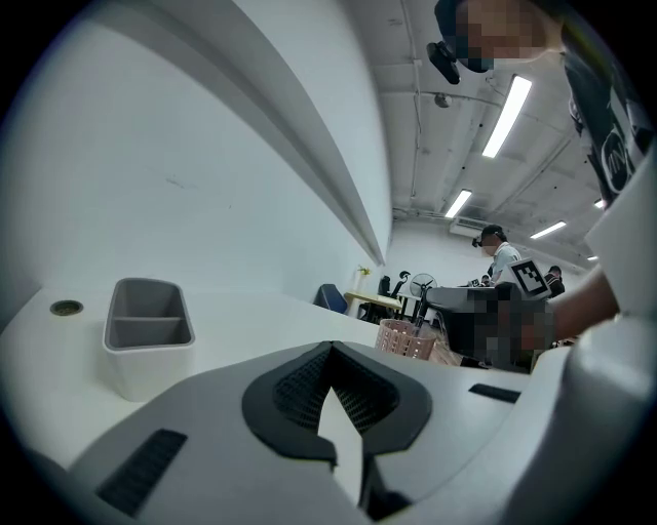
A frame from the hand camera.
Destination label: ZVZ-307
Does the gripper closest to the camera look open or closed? It looks closed, with its jaws meeting at the tips.
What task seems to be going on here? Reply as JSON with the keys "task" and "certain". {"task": "a person using hand-held grippers at a white table, perhaps to move items between containers", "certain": false}
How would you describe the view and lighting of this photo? It is a wide fisheye view with dark corners, lit by bright ceiling lights.
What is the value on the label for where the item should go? ZVZ-307
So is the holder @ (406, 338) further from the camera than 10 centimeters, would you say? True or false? true
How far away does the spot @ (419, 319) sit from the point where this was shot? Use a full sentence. The estimated depth of the spot @ (419, 319) from the camera is 22.1 centimeters.
